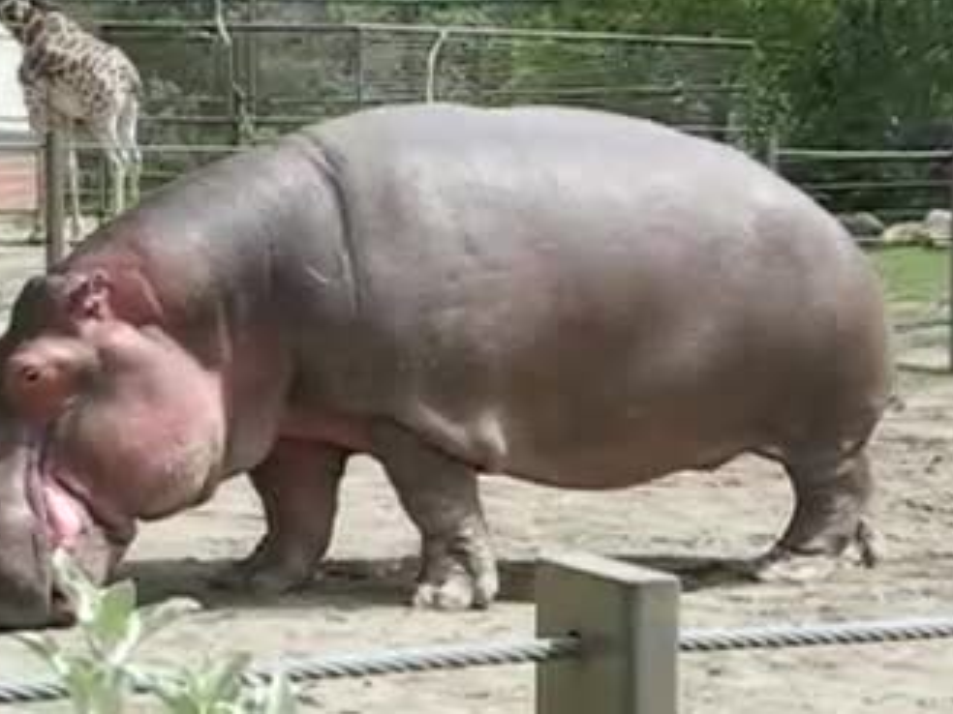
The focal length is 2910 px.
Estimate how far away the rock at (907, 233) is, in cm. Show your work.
Edge pixels: (879, 237), (930, 237)
Physical size ≈ 35.4 cm
Size in pixels = 930 − 879 = 51 px
Distance from the camera = focal length × physical size / size in pixels = 2910 × 35.4 / 51 = 2019.9 cm
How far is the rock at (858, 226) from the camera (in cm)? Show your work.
Edge pixels: (842, 224), (885, 224)
Physical size ≈ 29.7 cm
Size in pixels = 885 − 842 = 43 px
Distance from the camera = focal length × physical size / size in pixels = 2910 × 29.7 / 43 = 2009.9 cm
